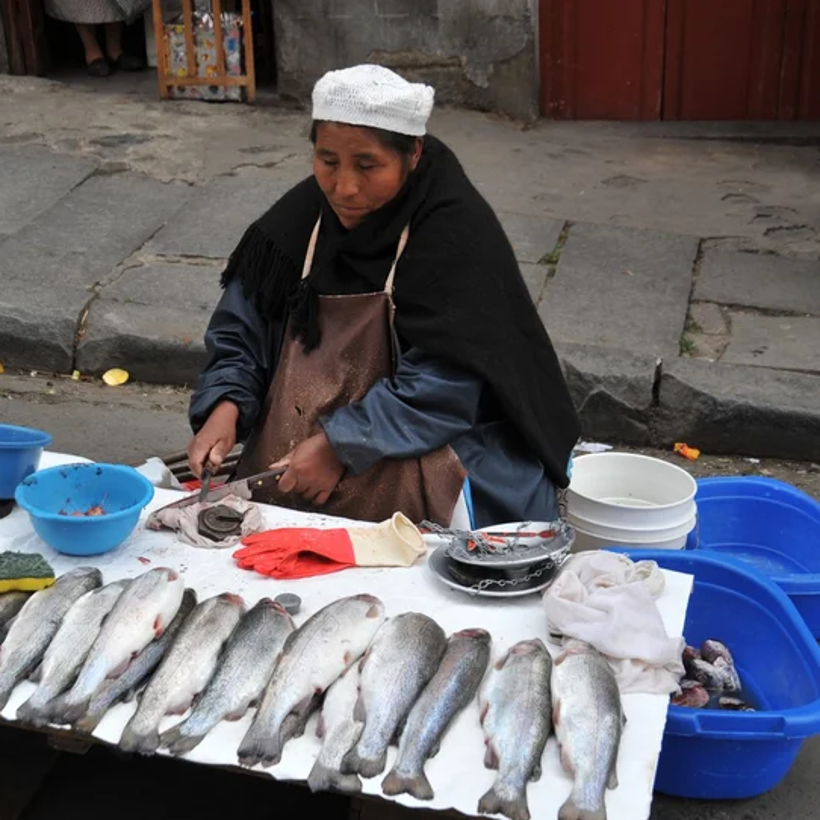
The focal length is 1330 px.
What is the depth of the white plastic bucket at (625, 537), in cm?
390.2
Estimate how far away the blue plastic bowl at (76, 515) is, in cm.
344.8
